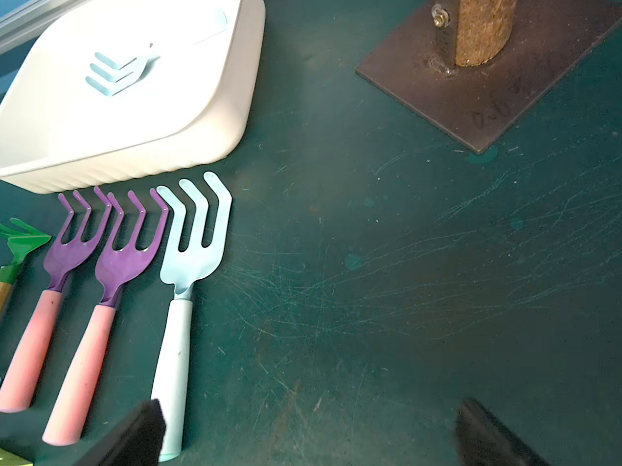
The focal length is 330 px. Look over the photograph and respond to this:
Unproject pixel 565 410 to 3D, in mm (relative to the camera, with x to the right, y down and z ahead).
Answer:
(133, 87, 175)

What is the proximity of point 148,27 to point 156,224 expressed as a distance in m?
0.275

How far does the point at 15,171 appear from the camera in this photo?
13.30 inches

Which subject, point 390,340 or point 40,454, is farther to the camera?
point 40,454

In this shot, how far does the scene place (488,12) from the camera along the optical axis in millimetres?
236

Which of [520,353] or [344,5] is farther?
[344,5]

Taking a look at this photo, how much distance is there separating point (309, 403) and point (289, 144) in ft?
0.693

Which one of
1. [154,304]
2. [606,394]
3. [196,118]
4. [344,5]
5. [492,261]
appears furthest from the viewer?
[344,5]

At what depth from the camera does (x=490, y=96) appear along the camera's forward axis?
26.3 cm

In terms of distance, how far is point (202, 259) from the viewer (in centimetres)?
29.3

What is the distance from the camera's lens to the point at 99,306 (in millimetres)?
297

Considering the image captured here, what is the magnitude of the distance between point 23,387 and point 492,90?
47.4 cm

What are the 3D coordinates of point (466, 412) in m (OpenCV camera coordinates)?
(0.045, 0.049, 0.096)

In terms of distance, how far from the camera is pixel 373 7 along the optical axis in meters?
0.353

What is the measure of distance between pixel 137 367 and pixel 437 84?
341mm

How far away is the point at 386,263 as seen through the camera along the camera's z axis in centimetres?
23.9

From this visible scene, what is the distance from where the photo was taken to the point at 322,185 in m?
0.285

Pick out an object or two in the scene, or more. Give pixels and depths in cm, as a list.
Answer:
- pale blue hand rake (116,70): 46.7 cm
